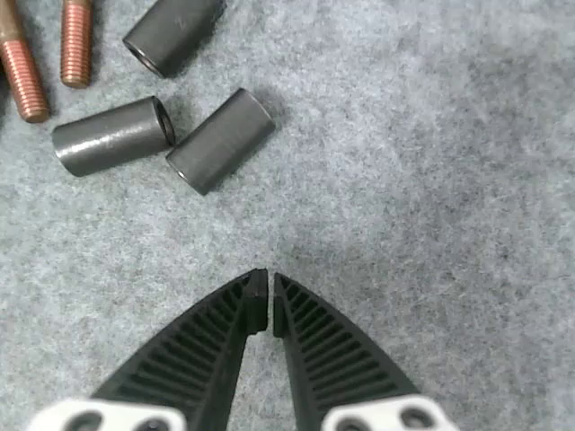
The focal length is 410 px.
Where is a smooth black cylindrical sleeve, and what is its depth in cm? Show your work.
Pixel: (135, 130)
Edges: (57, 155), (169, 119)
Apparent size = √((169 - 57)² + (155 - 119)²) = 118 px
True size ≈ 3.6 cm
Distance from the camera = focal length × true size / apparent size = 410 × 3.6 / 118 = 12.5 cm
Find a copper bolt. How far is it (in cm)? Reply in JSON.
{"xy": [75, 56], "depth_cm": 13.9}
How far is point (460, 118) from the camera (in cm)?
14.1
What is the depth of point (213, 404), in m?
0.083
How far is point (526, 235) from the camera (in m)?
0.136
